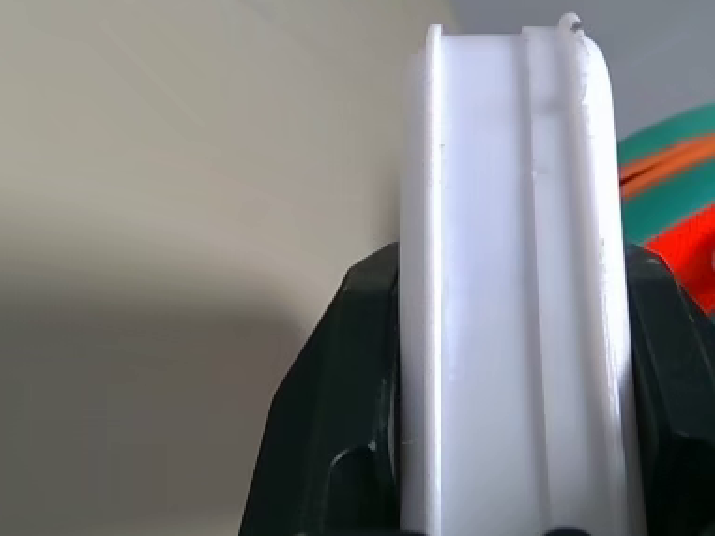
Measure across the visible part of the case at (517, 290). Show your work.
Physical span ≈ 2.8 cm
Edges: (402, 298), (624, 283)
Apparent span = √((624 − 402)² + (298 − 283)²) = 223 px
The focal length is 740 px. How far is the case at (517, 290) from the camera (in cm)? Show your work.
Depth = focal length × physical span ÷ apparent span = 740 × 2.8 ÷ 223 = 9.3 cm
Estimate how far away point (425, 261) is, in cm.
9.2
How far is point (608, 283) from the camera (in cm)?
9.1
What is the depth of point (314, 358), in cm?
9.0
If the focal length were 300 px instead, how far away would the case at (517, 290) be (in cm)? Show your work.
Depth = focal length × physical span ÷ apparent span = 300 × 2.8 ÷ 223 = 3.8 cm
